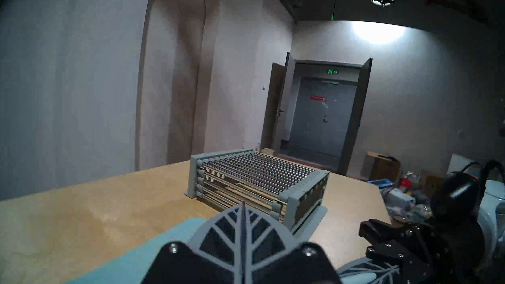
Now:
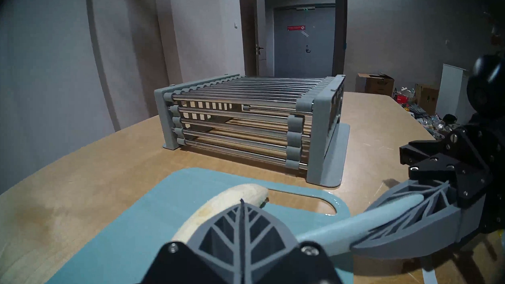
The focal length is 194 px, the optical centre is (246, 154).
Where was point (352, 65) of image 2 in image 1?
[365, 142]
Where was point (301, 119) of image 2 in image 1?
[280, 205]
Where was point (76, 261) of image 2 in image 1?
[121, 259]
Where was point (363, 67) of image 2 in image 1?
[375, 145]
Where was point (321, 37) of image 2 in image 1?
[339, 111]
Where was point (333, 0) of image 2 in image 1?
[356, 79]
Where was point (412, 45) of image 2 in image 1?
[424, 132]
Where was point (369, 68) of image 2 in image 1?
[380, 147]
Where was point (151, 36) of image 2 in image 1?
[189, 82]
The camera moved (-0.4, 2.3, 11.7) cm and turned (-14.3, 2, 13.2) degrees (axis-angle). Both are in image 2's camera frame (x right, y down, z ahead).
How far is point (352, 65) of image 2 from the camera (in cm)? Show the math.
Same point in image 1: (365, 142)
Lens distortion: too large to triangulate
Depth ~ 334.3 cm
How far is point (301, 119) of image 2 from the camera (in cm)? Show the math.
Same point in image 1: (280, 205)
Lens distortion: small
With the camera's turn undone = (280, 205) rotated by (14.3, -2, -13.2) degrees = (277, 148)
Disparity in y = 148 - 119 = 29 px
Pixels from centre = 148 - 154 = -6 px
Depth = (focal length * move down - pixels from centre * move ahead) / disparity = (194 * 2.3 - (-6) * 11.7) / 29 = (446.2 - (-70.2)) / 29 = 516.4 / 29 = 17.8 cm
